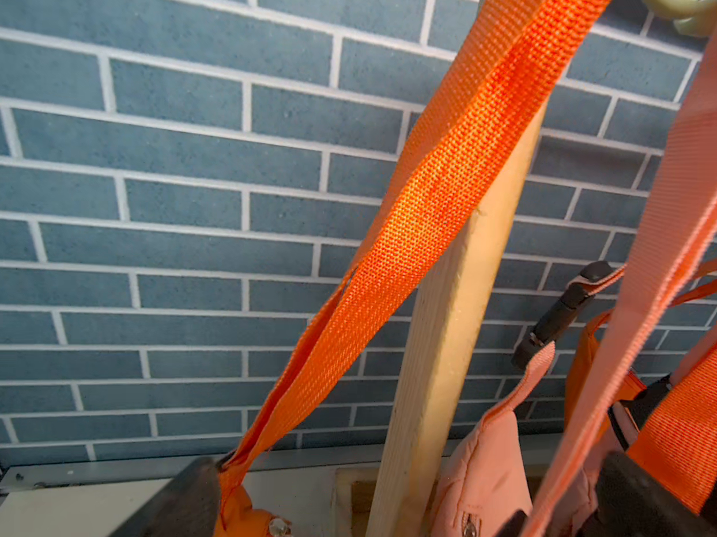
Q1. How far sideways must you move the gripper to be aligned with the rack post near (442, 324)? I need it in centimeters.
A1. 1.4 centimeters to the right

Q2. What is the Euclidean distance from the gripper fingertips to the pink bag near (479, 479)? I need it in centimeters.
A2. Approximately 16.7 centimeters

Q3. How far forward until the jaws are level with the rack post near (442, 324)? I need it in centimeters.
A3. Approximately 6.4 centimeters

